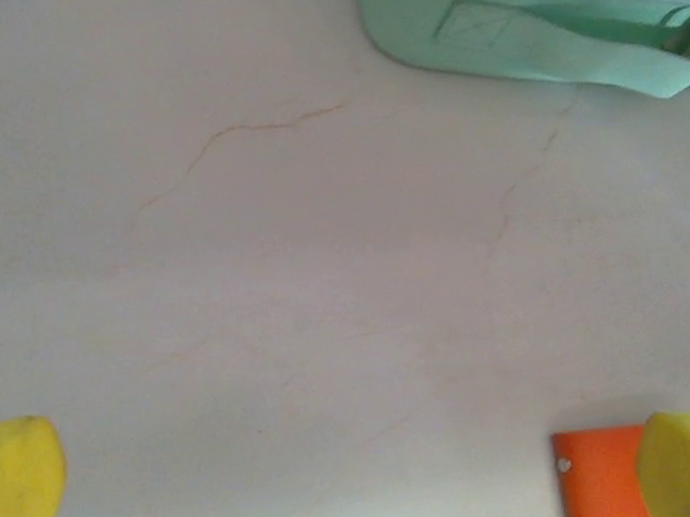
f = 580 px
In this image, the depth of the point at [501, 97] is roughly 0.33 meters.
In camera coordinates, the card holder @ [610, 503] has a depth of 0.27 meters.
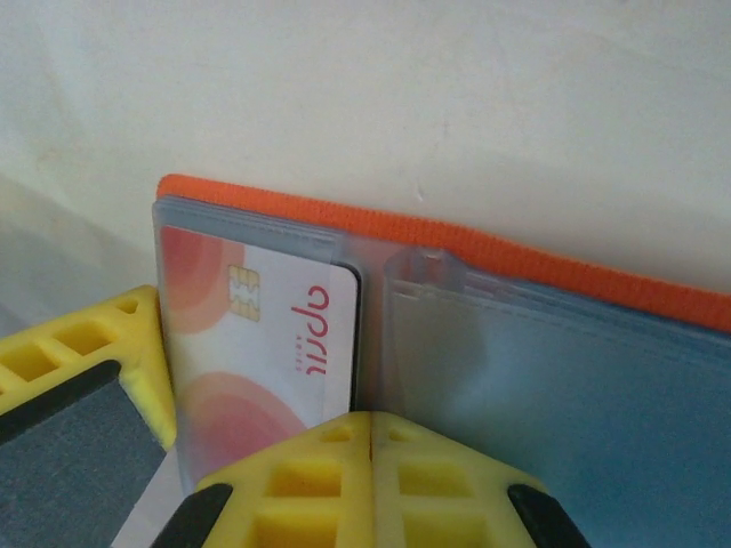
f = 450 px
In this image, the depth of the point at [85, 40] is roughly 0.11 meters.
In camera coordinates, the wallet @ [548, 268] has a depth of 0.07 meters.
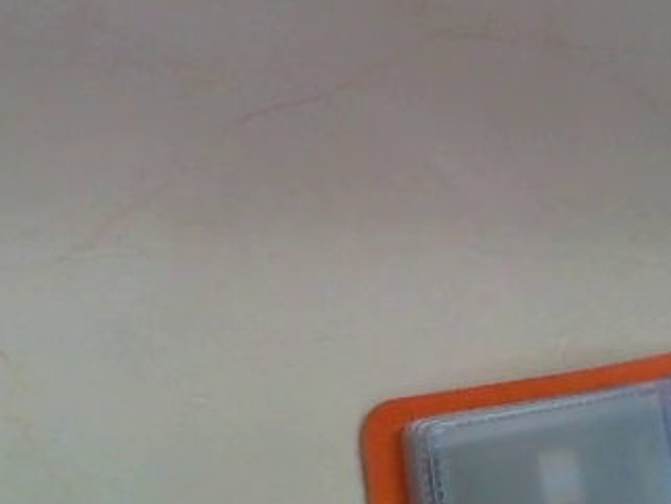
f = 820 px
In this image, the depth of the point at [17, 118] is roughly 0.15 meters.
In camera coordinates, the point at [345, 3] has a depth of 0.18 meters.
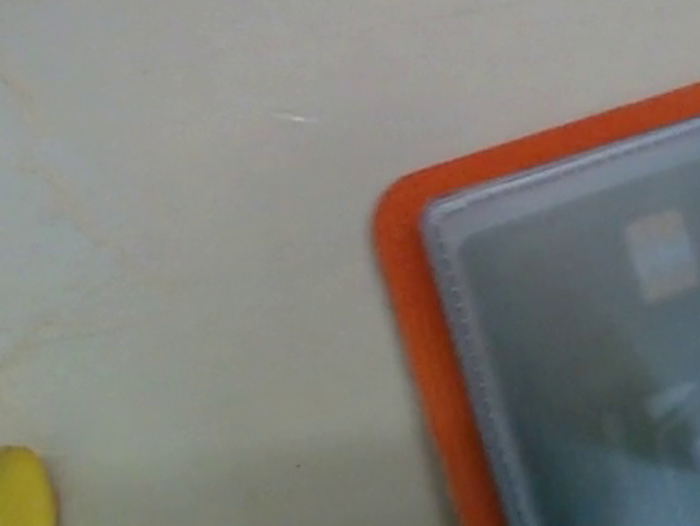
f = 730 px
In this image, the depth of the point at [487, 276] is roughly 0.10 meters.
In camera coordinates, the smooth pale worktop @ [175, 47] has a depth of 0.09 meters.
